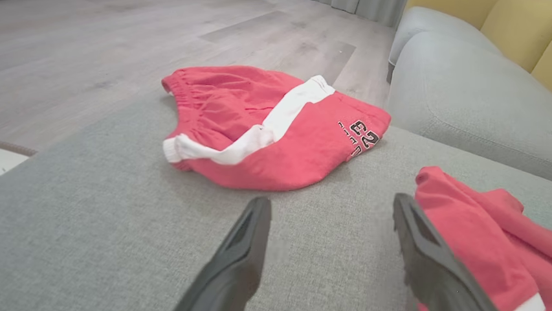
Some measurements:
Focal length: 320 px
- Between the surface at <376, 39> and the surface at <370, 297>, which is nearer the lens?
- the surface at <370, 297>
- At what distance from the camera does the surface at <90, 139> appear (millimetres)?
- about 326mm
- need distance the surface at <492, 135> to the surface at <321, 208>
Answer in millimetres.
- about 527mm
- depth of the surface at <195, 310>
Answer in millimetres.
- about 66mm
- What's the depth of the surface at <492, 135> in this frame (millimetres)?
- about 589mm
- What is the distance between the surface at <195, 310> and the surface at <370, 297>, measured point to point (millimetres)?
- about 170mm
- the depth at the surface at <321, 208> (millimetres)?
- about 264mm
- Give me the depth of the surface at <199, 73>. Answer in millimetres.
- about 425mm
